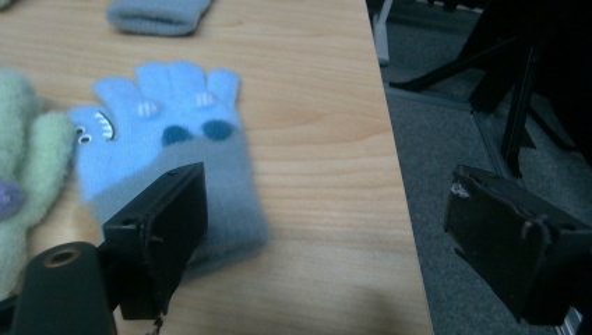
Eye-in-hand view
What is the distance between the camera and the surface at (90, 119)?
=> about 143 millimetres
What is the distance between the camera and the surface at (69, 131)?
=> about 131 millimetres
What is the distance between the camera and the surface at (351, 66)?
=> about 218 millimetres
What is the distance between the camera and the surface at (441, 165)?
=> about 1069 millimetres
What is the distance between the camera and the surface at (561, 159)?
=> about 1160 millimetres
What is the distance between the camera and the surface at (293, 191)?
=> about 141 millimetres
